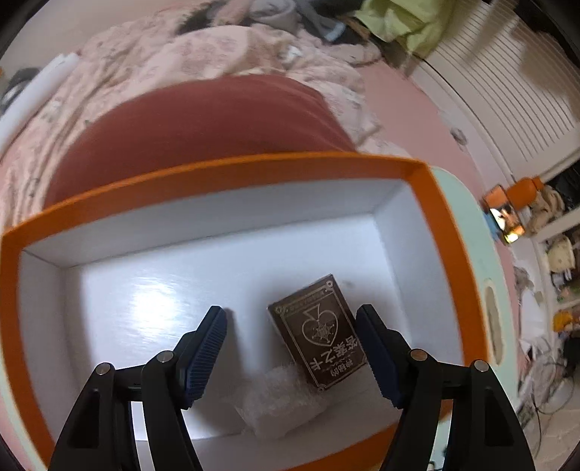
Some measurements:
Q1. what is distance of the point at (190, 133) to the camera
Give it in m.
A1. 0.142 metres.

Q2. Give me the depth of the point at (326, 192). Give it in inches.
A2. 4.8 inches.

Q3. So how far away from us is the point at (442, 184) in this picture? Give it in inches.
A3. 8.1 inches.

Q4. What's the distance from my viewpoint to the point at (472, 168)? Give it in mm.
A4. 528 millimetres.

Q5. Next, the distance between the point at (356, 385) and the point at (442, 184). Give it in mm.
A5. 214 millimetres.

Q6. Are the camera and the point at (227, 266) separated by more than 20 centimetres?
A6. Nope.

